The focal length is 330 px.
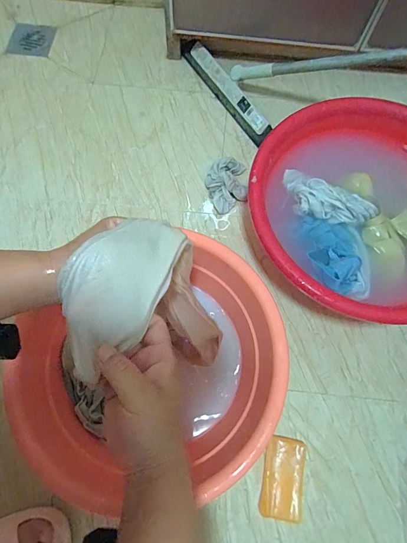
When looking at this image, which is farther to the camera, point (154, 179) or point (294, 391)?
point (154, 179)

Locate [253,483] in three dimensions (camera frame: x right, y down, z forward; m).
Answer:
(0.072, 0.301, 0.468)

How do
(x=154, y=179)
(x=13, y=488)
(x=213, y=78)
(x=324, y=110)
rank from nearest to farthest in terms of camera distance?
1. (x=13, y=488)
2. (x=324, y=110)
3. (x=154, y=179)
4. (x=213, y=78)

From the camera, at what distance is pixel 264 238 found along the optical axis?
1.527 feet

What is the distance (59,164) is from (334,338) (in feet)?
1.968

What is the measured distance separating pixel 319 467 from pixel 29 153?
0.753 meters

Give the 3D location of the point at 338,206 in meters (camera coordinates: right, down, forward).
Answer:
(0.213, -0.102, 0.516)

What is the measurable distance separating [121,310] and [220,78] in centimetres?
60.1

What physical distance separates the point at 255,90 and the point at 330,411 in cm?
64.7

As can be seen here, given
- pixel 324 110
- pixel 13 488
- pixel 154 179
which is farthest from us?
pixel 154 179

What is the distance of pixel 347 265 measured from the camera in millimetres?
477

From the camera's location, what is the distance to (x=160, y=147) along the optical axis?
2.166ft

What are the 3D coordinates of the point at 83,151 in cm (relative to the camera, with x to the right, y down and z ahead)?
(-24.0, -23.9, 65.8)

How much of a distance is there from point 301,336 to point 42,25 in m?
0.895

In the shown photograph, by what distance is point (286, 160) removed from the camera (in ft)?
1.761

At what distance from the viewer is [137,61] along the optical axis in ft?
2.387

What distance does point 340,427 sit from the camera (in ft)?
1.616

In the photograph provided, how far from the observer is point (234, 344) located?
520 mm

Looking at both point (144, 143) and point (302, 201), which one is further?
point (144, 143)

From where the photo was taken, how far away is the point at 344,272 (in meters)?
0.478

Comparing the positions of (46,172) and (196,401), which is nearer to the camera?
(196,401)

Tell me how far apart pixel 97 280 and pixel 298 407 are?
377 millimetres

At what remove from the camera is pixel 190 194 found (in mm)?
624
